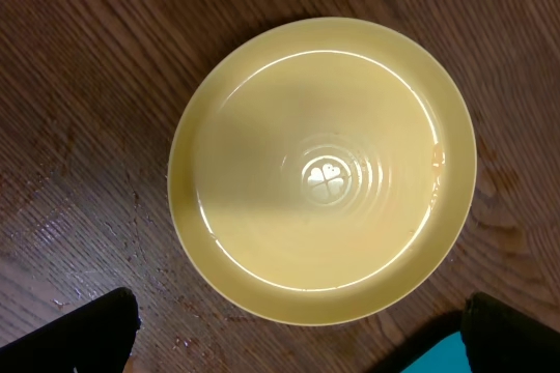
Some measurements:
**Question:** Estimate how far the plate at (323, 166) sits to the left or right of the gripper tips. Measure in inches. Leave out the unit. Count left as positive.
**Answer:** -0.6

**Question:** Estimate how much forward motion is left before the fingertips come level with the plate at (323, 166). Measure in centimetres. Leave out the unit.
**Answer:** 13.4

